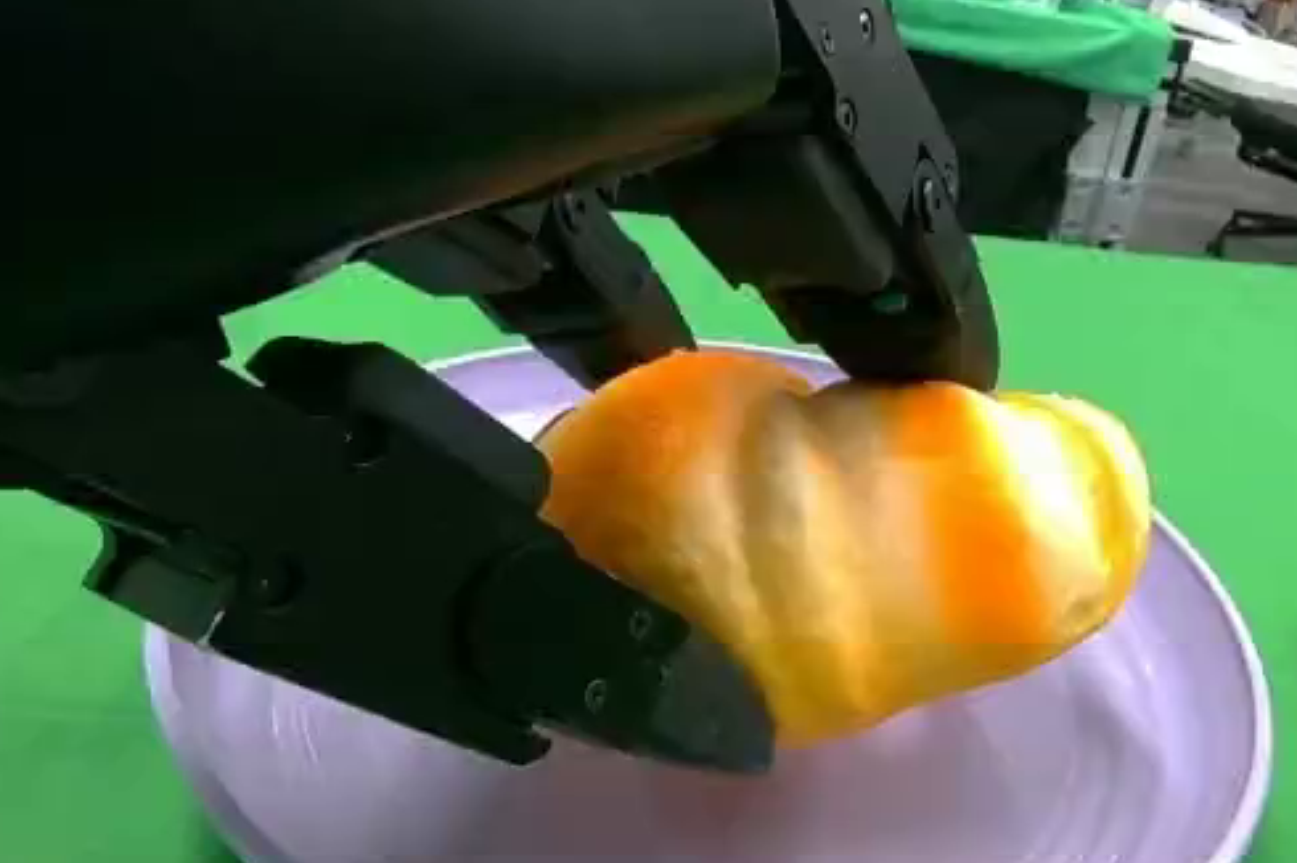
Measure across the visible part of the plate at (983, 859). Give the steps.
Actual size ≈ 14.8 cm
Edge pixels: (246, 862), (1269, 749)
Size in pixels = √((1269 - 246)² + (862 - 749)²) = 1029 px
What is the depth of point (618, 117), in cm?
7.5
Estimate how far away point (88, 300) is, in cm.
5.7
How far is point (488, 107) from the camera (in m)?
0.07
